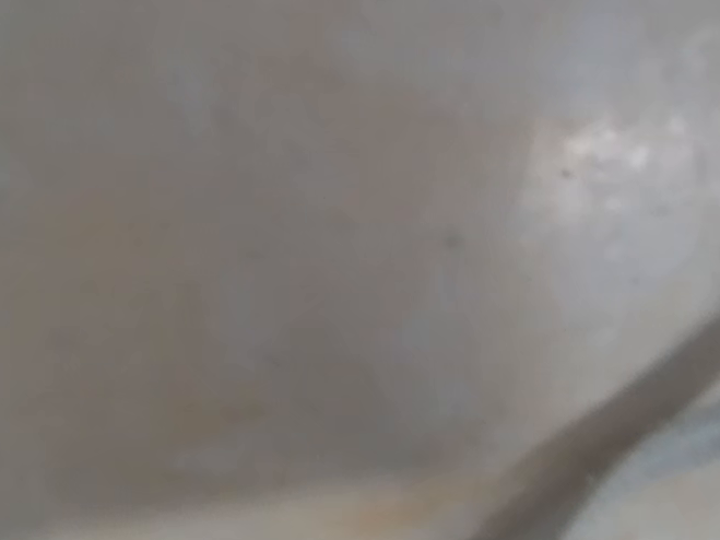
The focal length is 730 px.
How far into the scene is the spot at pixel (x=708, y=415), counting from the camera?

That's 80 mm.

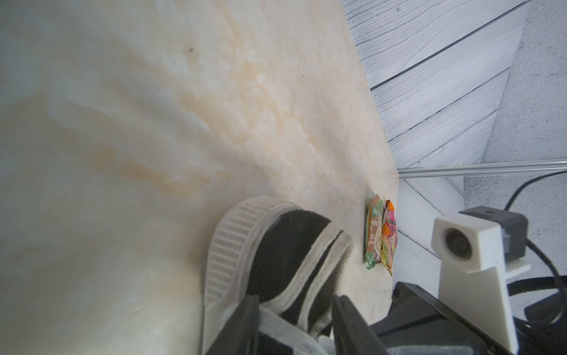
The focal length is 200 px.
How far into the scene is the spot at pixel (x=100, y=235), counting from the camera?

That's 91 mm.

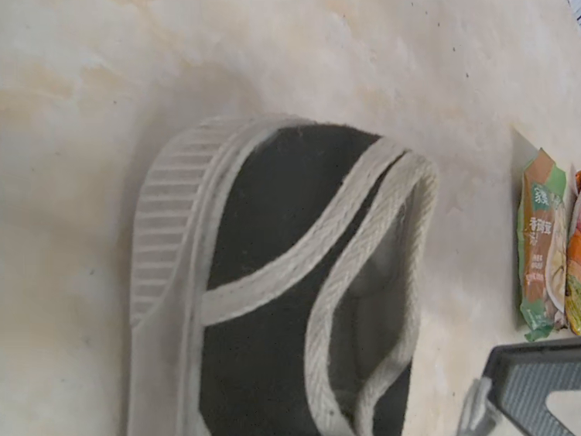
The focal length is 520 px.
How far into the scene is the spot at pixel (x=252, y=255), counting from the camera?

That's 127 mm.

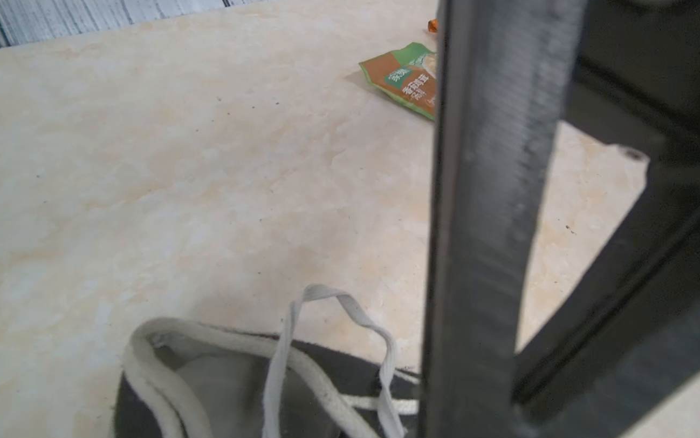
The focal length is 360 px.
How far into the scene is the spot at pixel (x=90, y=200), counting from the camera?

That's 287 mm.

